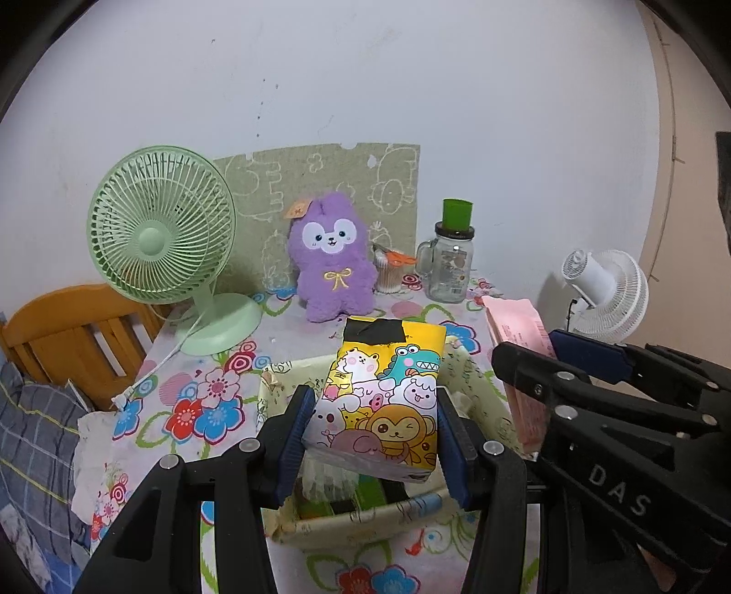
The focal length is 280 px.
**Question:** If the purple plush toy at x=328, y=242 and the white fan at x=600, y=269 were packed into a tray keeping their left-to-right order from the photo, which end would the purple plush toy at x=328, y=242 go in, left or right?
[A] left
[B] right
**Answer:** A

**Question:** If the camera were focused on the white fan at x=600, y=269, would switching to the yellow cartoon tissue pack at x=371, y=423 mean focusing farther away?
[A] yes
[B] no
**Answer:** B

**Question:** If I crop a thin strip at a time from the left side, which of the yellow cartoon tissue pack at x=371, y=423 or the white fan at x=600, y=269 stays in the picture longer?
[A] the white fan
[B] the yellow cartoon tissue pack
**Answer:** A

**Question:** Suppose you set the purple plush toy at x=328, y=242 and the yellow cartoon tissue pack at x=371, y=423 one over the other. Which one could be fully concealed beneath the other, the yellow cartoon tissue pack at x=371, y=423 or the purple plush toy at x=328, y=242?
[A] the yellow cartoon tissue pack
[B] the purple plush toy
**Answer:** A

**Question:** Were both items moved onto the same ray from the camera without changing their distances, which would be the occluder, the purple plush toy at x=328, y=242 or the yellow cartoon tissue pack at x=371, y=423?
[A] the yellow cartoon tissue pack
[B] the purple plush toy
**Answer:** A

